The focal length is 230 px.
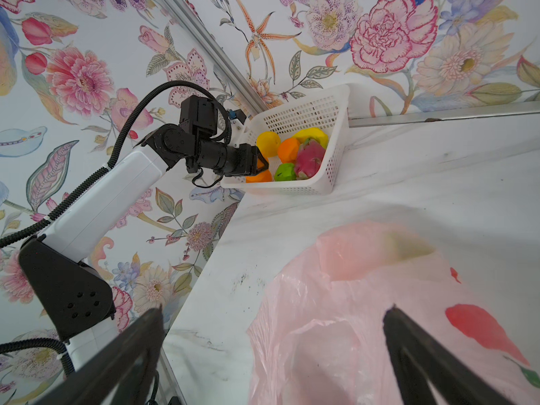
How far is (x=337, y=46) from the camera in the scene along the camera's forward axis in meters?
0.475

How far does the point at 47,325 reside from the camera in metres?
0.540

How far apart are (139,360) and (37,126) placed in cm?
62.6

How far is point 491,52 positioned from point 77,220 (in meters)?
0.660

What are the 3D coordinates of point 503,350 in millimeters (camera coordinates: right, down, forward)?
(158, 94, 156)

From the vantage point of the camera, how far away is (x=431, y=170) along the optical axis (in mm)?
403

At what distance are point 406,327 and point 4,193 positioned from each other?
70.1 cm

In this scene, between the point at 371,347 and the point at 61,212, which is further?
the point at 61,212

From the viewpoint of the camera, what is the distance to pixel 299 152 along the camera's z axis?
51.2 centimetres

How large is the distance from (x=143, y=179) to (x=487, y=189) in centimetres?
52.4

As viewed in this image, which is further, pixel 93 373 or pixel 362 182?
pixel 362 182

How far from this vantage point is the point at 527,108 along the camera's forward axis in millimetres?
363

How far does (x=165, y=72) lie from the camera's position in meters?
0.608

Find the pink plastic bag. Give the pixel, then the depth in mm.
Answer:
[357, 315], 211 mm

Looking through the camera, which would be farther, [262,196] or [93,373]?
[262,196]

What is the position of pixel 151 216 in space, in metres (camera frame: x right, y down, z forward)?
(-0.337, 0.037, 0.650)

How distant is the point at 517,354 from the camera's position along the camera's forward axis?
0.155 metres

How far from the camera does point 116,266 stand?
61.4cm
